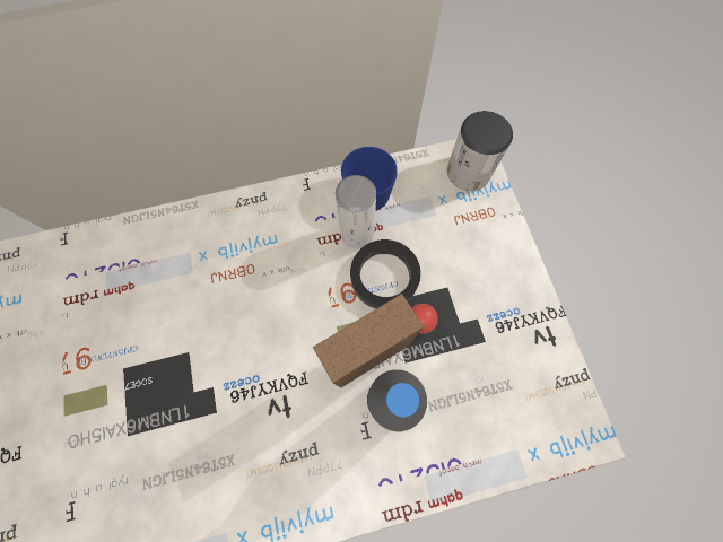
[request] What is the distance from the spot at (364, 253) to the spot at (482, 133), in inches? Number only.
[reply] 9.4
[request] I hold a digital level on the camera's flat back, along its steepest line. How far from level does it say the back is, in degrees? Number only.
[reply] 18
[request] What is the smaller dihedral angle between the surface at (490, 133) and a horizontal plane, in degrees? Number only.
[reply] 0
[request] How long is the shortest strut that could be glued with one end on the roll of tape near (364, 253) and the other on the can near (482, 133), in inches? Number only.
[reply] 5.7
